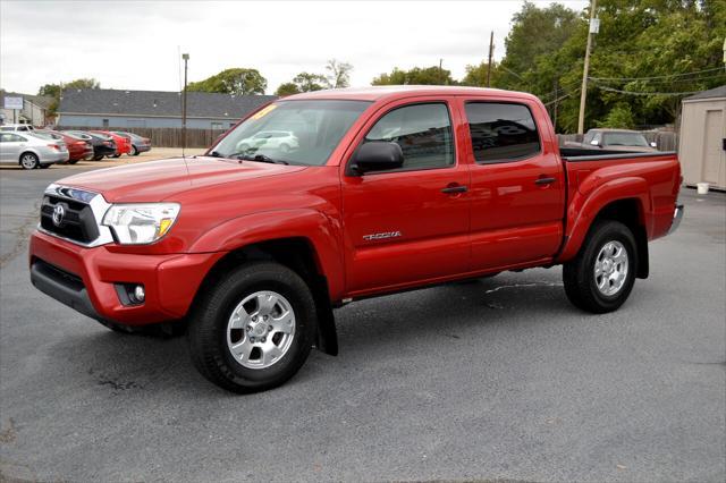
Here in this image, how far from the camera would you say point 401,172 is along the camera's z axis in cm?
548

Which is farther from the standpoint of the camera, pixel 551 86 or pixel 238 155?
pixel 551 86

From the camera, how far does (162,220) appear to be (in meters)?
4.54

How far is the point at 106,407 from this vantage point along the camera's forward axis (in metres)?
4.66

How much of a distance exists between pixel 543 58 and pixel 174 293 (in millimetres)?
75580

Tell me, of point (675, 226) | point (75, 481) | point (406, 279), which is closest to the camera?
point (75, 481)

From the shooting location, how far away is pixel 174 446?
4.12 meters

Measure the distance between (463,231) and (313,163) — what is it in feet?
4.25

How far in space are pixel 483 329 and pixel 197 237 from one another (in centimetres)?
288

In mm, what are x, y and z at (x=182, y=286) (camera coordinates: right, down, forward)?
(-1035, 256, 4527)

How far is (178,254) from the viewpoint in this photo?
4535 millimetres

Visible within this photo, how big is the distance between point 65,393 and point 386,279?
2.20 metres

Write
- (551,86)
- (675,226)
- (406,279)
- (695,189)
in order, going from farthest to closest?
(551,86), (695,189), (675,226), (406,279)

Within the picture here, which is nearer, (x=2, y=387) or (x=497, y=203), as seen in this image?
(x=2, y=387)

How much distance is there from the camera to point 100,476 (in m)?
3.77

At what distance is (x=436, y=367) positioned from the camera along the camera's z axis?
18.0 feet

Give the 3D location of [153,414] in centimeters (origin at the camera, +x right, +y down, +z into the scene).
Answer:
(-121, 100, 456)

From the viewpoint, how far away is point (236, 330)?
4.82 m

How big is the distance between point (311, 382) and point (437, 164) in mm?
1806

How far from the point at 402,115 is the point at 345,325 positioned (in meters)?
1.91

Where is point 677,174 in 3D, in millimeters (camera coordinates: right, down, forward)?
(2996, -642, 7531)

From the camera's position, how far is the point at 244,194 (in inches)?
189

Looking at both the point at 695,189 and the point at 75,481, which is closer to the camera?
the point at 75,481
